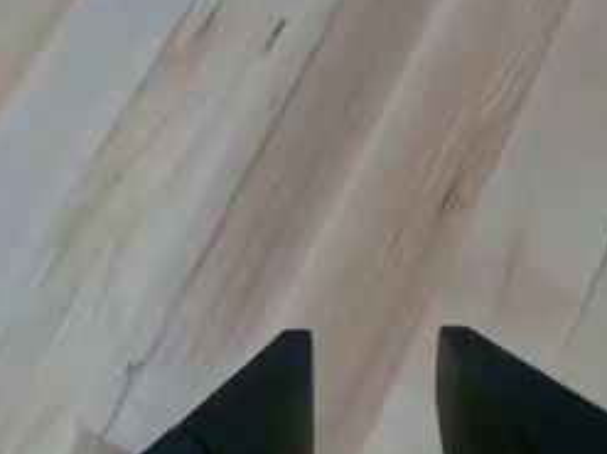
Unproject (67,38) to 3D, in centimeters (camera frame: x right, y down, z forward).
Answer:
(-9.2, -7.4, 31.0)

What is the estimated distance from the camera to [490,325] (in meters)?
0.254

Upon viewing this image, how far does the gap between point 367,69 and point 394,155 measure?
36mm

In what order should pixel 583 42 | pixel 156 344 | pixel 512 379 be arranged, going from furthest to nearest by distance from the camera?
pixel 583 42
pixel 156 344
pixel 512 379

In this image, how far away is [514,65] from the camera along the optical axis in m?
0.284

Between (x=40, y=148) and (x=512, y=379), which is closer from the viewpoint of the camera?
(x=512, y=379)

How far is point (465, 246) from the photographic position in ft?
0.864

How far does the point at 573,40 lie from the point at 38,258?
0.206 meters

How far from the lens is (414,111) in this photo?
11.12 inches

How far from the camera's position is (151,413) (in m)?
0.256

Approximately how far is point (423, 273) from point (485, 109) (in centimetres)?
6.4

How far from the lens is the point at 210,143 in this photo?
28.7 centimetres

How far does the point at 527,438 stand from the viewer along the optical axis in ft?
0.242

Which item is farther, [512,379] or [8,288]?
[8,288]

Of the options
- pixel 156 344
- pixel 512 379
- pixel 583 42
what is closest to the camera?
pixel 512 379

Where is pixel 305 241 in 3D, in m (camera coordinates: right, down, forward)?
(0.001, 0.005, 0.270)

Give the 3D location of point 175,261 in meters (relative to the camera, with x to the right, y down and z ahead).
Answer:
(-0.044, 0.012, 0.273)

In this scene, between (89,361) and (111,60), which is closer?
(89,361)

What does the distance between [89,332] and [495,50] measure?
0.174m

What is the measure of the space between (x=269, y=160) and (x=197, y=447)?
0.708 ft

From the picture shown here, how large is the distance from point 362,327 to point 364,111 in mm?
78

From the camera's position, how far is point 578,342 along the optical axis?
0.816ft

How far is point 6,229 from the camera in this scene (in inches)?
11.19
